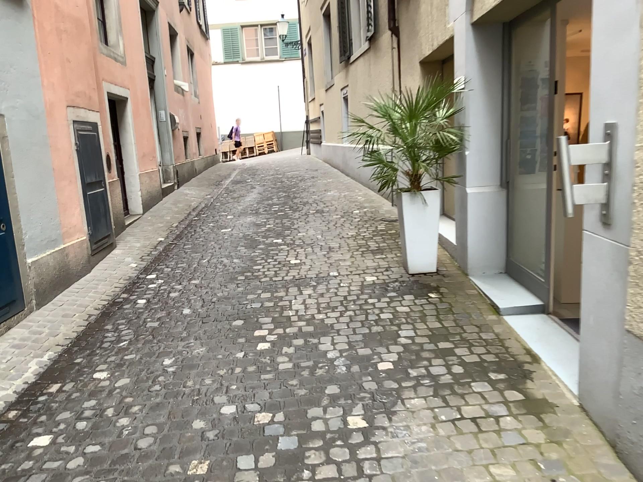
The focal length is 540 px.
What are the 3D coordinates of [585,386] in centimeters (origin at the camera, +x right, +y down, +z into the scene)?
(122, 66, 242)

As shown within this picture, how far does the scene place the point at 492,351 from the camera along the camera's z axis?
306 cm

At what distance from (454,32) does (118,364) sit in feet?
11.3

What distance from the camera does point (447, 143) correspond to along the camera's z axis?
4.18 meters

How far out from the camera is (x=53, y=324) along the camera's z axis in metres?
3.84

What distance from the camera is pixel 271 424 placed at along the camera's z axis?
2500mm

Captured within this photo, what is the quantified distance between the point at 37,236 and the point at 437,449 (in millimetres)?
3263

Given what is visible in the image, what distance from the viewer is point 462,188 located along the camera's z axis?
4.37m

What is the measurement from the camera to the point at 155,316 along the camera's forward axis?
3.95 meters

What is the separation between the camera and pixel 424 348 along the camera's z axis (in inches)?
124

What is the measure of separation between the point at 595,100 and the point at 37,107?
3.87 metres

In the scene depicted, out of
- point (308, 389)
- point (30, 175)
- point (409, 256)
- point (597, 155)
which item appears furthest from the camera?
point (409, 256)

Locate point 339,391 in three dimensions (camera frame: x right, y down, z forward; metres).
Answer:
(0.12, 0.77, 2.74)

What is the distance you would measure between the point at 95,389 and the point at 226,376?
72 centimetres

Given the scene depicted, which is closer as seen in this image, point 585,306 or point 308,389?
point 585,306

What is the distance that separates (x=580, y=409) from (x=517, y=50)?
113 inches

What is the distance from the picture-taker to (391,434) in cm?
236

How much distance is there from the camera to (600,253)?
2.14 metres

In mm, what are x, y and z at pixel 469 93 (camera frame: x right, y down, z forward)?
(1187, -1146, 4133)

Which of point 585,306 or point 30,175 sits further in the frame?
point 30,175

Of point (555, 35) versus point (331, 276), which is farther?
point (331, 276)

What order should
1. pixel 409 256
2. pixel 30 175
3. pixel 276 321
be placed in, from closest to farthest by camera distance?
pixel 276 321 < pixel 30 175 < pixel 409 256

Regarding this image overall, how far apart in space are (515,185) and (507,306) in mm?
1176
